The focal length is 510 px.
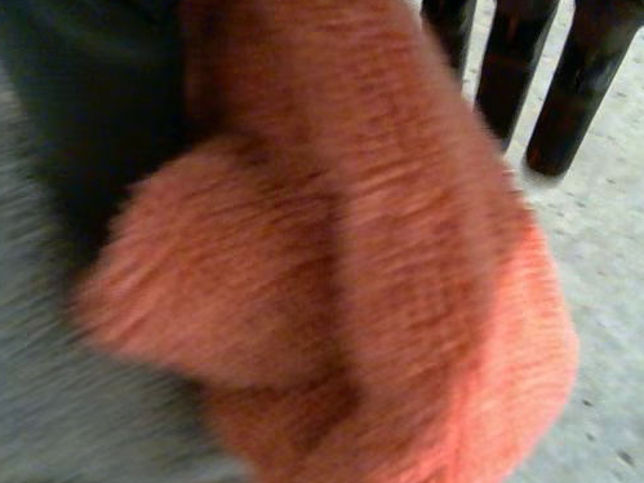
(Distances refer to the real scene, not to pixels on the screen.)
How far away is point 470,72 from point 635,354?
0.319 meters

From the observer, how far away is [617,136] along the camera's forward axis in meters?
0.481

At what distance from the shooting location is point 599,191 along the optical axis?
0.474 meters

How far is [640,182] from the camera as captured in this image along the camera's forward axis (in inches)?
18.35

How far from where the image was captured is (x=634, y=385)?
16.95 inches

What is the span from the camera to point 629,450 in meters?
0.421

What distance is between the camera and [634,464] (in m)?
0.418

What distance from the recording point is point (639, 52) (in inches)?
19.38

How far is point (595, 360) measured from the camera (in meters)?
0.442

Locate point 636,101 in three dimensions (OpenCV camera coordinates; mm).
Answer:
(310, -138, 483)

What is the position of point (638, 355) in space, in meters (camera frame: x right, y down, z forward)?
(0.284, 0.103, 0.435)

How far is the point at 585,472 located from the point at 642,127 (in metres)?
0.328

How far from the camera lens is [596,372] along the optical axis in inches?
17.32

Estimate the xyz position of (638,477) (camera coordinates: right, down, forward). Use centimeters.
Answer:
(27.3, 20.4, 41.5)

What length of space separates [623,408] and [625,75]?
322 millimetres
